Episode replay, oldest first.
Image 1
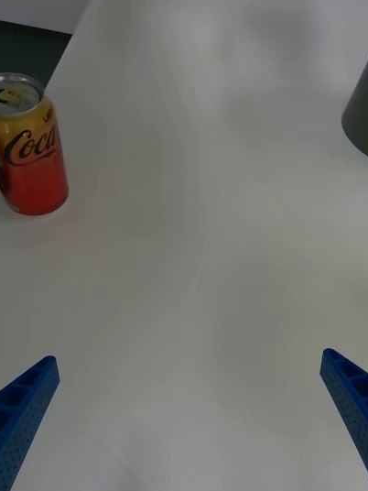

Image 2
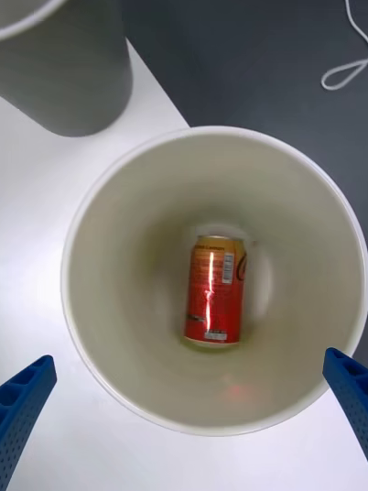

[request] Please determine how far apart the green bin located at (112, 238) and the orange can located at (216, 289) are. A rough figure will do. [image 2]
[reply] 13 centimetres
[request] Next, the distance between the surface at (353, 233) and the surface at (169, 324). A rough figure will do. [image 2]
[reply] 28 centimetres
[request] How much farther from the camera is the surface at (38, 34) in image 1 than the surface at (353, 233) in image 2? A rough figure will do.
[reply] 191 centimetres
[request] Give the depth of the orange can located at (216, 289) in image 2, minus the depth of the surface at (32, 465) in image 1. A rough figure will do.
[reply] 13 centimetres
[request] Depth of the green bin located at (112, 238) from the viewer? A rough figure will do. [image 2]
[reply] 32 centimetres
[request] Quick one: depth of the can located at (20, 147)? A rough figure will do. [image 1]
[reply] 30 centimetres
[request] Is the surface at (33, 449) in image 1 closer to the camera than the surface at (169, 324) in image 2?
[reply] yep
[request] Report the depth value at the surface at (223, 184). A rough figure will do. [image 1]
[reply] 45 centimetres
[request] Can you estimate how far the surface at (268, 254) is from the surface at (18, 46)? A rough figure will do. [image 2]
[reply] 34 centimetres
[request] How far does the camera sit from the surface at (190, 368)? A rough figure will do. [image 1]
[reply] 32 centimetres
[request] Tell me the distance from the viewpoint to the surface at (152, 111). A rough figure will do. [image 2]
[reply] 52 centimetres
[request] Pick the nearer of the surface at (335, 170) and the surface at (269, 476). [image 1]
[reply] the surface at (269, 476)
